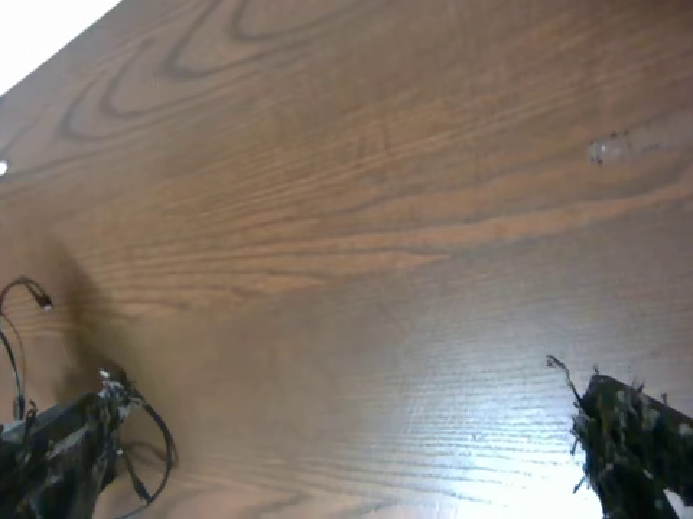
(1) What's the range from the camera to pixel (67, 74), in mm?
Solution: Close to 556 mm.
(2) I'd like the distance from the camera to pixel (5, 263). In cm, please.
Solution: Somewhere near 65 cm.
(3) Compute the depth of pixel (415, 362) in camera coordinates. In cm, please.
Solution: About 35 cm.
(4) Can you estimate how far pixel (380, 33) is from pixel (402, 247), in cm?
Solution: Approximately 16 cm.
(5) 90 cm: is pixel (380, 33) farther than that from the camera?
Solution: No.
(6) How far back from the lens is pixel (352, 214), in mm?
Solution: Depth: 372 mm.
